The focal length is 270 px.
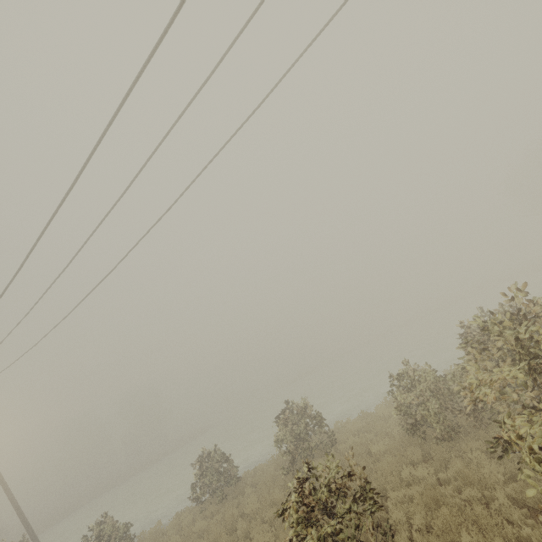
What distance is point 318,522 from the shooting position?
5367 mm

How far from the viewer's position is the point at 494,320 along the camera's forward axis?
19.4 feet

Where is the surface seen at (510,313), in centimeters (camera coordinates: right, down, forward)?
(536, 96, 607)

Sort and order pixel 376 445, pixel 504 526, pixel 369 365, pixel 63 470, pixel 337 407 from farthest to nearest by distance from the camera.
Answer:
pixel 63 470 → pixel 369 365 → pixel 337 407 → pixel 376 445 → pixel 504 526

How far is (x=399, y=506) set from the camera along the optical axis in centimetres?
682

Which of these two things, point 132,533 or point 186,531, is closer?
point 186,531

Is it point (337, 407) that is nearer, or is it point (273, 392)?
point (337, 407)

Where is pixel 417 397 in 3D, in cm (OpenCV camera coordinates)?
(529, 458, 981)

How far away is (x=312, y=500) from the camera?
533 centimetres

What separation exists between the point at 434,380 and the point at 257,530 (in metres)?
7.84

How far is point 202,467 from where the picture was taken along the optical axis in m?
13.7

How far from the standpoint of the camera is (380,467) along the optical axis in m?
8.80

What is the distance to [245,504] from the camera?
37.4ft

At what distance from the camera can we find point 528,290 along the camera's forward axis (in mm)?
33188

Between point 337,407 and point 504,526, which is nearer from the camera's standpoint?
point 504,526

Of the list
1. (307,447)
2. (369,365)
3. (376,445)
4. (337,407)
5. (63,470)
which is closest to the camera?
(376,445)

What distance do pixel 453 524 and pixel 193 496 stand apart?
1225 cm
